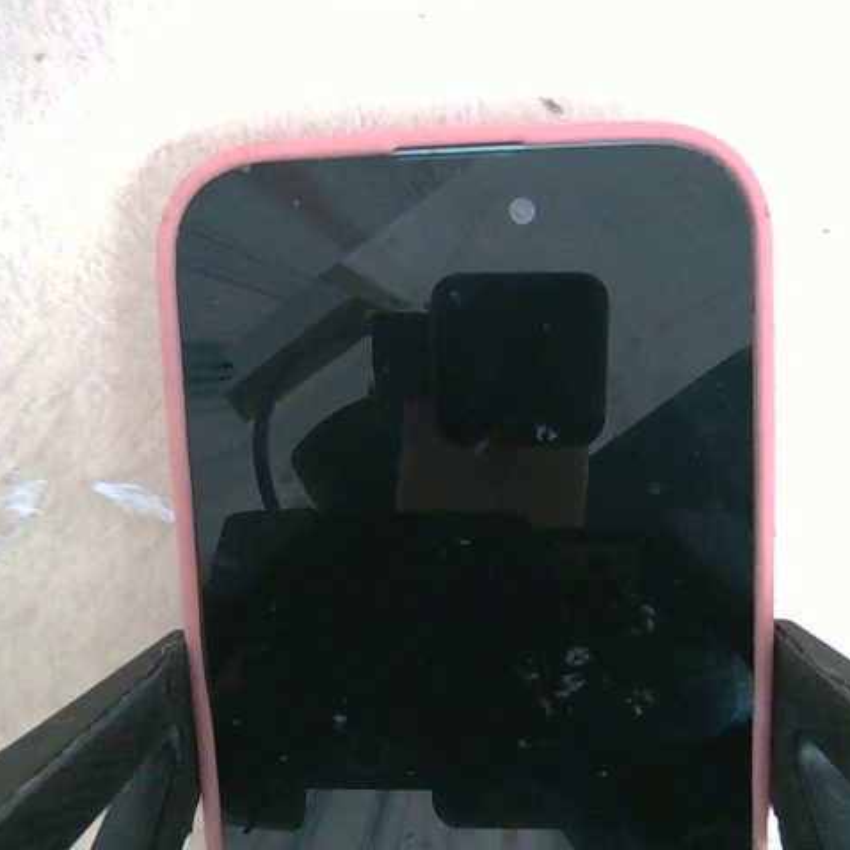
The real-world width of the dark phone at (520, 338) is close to 21 mm.
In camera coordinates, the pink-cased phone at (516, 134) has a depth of 82 mm.
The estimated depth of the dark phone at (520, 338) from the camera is 83 mm.
